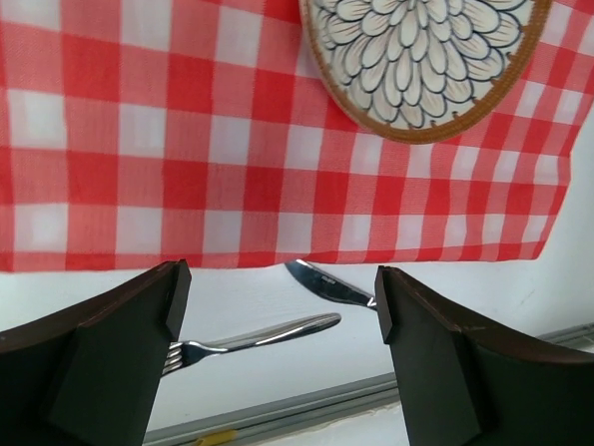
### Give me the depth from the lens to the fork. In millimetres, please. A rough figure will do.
roughly 345 mm

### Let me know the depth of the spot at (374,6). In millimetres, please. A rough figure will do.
roughly 268 mm

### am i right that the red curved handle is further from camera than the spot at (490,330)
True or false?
There isn't a red curved handle in this view.

